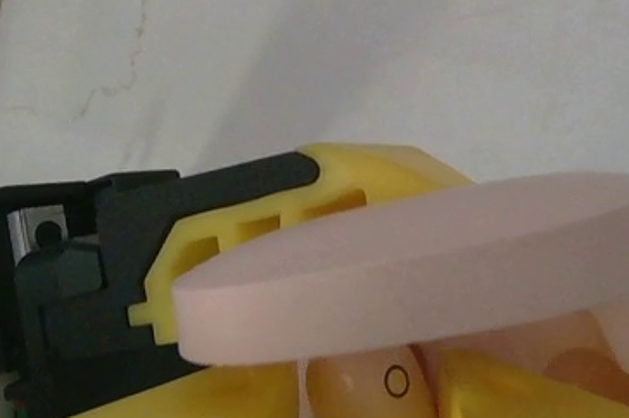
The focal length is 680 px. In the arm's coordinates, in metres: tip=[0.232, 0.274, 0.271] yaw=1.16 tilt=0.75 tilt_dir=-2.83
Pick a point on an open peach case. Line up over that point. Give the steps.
Open peach case: at (431, 263)
Spot straight below the gripper: (367, 382)
Error right in the picture ≈ 0.023 m
Error up in the picture ≈ 0.020 m
Picture right, in the arm's axes = (cos(yaw), sin(yaw)) = (cos(1.16), sin(1.16)) = (0.399, 0.917)
Picture up, in the arm's axes = (-sin(yaw), cos(yaw)) = (-0.917, 0.399)
Move = error right × picture right + error up × picture up = 0.023 × (0.399, 0.917) + 0.020 × (-0.917, 0.399) = (-0.009, 0.029) m
New position = tip + move = (0.232, 0.274) + (-0.009, 0.029) = (0.223, 0.303) m
Length of the move = √((-0.009)² + 0.029²) = 0.030 m
Already lined up (within 0.02 m)? 0.030 ≥ 0.02, so no
